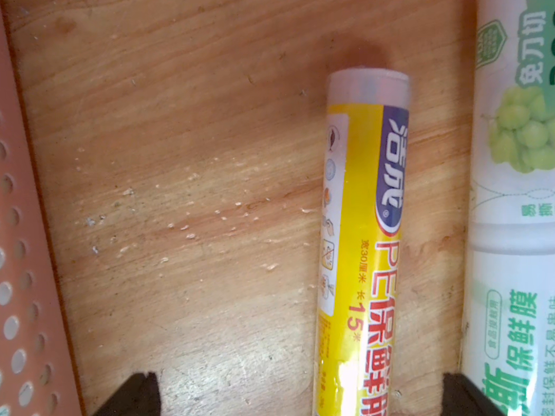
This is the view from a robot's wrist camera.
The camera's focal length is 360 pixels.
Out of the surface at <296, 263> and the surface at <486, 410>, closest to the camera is the surface at <486, 410>.
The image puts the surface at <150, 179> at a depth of eight inches.
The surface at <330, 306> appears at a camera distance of seven inches.
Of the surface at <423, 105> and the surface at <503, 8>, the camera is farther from the surface at <423, 105>.
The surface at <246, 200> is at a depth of eight inches.
